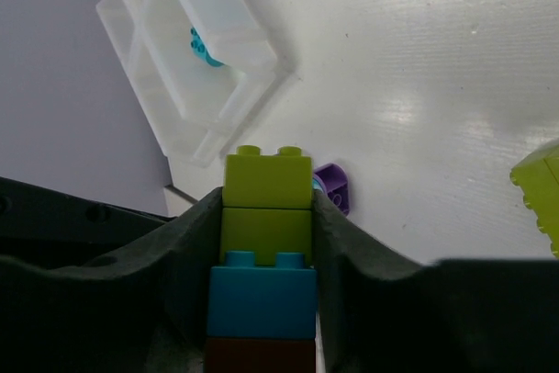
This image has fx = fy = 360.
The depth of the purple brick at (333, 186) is 14.0 in.
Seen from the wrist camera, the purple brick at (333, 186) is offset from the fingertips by 2.2 in to the right.
